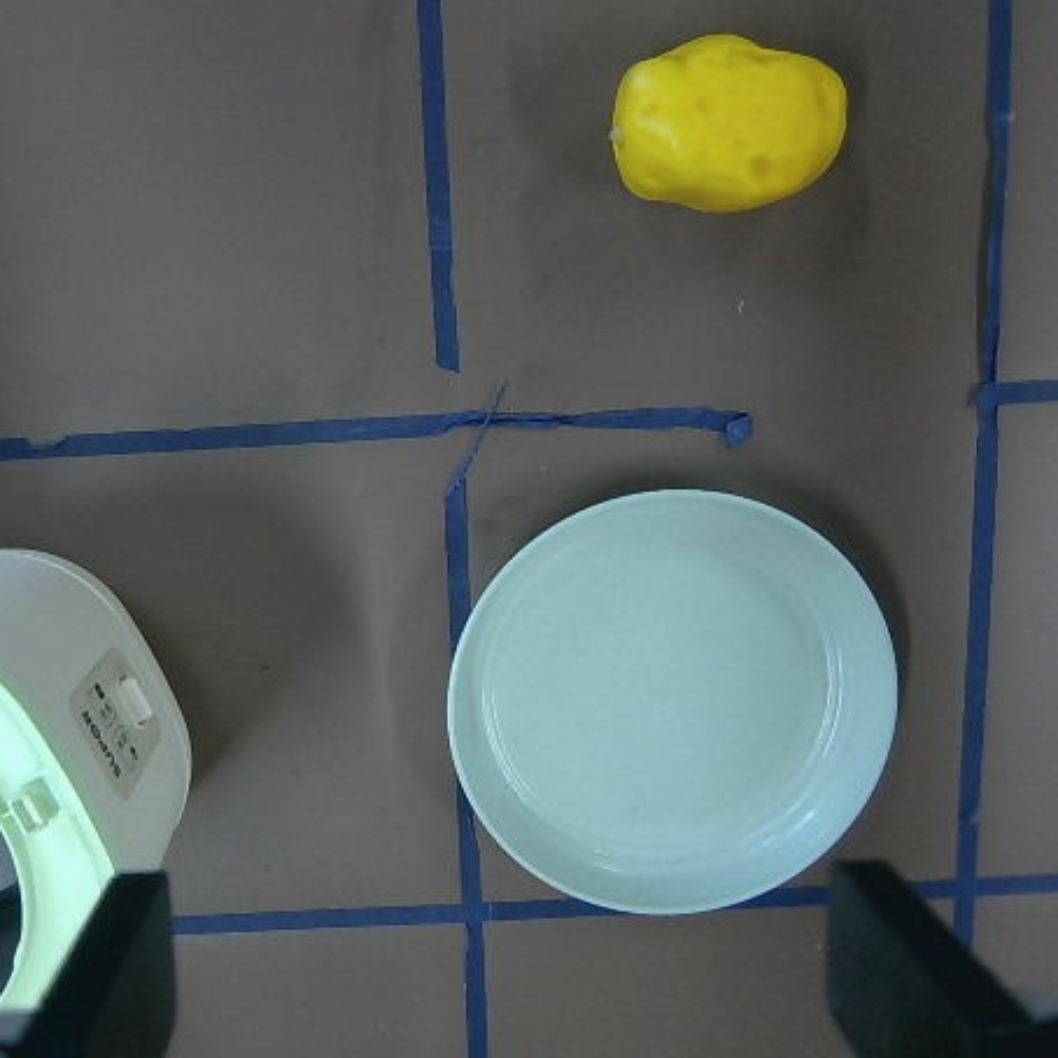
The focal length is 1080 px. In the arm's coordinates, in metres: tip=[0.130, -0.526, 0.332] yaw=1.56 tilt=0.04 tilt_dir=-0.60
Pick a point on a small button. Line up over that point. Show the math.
Small button: at (127, 711)
Going straight down, the gripper lands at: (457, 534)
Gap right in the picture: about -0.131 m
Gap up in the picture: about -0.055 m
Picture right, in the arm's axes = (cos(yaw), sin(yaw)) = (cos(1.56), sin(1.56)) = (0.011, 1.000)
Picture up, in the arm's axes = (-sin(yaw), cos(yaw)) = (-1.000, 0.011)
Move = gap right * picture right + gap up * picture up = -0.131 * (0.011, 1.000) + (-0.055) * (-1.000, 0.011) = (0.054, -0.132) m
Target = tip + move = (0.130, -0.526) + (0.054, -0.132) = (0.184, -0.658) m
Length of the move = sqrt(0.054^2 + (-0.132)^2) = 0.143 m
Already lined up (within 0.02 m)? 0.143 >= 0.02, so no
